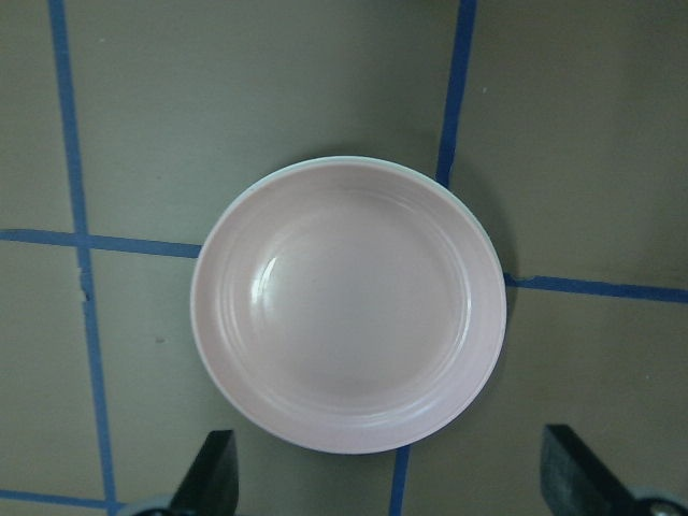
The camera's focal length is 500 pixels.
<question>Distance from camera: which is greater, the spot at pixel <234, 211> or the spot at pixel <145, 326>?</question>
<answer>The spot at pixel <145, 326>.</answer>
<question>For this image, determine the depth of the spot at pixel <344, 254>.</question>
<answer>About 0.348 m.</answer>
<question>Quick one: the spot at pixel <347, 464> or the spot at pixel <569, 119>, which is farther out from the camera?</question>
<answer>The spot at pixel <347, 464>.</answer>
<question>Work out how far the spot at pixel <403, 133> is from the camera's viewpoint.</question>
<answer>About 0.321 m.</answer>
